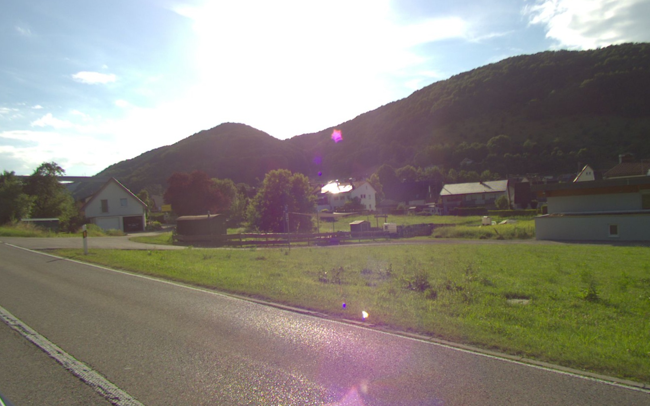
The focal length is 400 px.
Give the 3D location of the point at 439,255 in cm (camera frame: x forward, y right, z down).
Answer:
(1945, 555, 249)

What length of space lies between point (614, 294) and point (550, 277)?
311 cm

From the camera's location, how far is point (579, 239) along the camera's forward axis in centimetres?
3245

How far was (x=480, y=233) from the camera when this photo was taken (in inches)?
1543

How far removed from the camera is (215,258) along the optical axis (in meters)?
18.3

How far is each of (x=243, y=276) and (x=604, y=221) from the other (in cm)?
3100

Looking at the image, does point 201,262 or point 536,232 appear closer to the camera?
point 201,262

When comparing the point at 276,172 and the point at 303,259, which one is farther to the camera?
the point at 276,172

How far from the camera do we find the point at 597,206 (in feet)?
111

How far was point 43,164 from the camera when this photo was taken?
158ft

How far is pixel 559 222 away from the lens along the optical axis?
33.4m

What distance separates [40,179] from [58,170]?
2.43 m

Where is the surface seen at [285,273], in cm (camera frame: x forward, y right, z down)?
(1308, -131, 222)

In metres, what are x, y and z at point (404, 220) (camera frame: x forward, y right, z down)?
(79.27, 15.69, 3.28)

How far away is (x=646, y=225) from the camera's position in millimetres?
29492

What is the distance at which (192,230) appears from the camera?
28.8 metres

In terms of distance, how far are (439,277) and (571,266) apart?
773 centimetres

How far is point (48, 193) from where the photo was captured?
49059 mm

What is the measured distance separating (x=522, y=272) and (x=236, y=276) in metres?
8.95

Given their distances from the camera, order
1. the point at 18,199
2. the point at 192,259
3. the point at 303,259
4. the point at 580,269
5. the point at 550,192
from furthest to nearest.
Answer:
1. the point at 18,199
2. the point at 550,192
3. the point at 303,259
4. the point at 192,259
5. the point at 580,269

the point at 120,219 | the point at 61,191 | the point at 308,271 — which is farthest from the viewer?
the point at 120,219

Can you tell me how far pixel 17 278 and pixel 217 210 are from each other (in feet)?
207
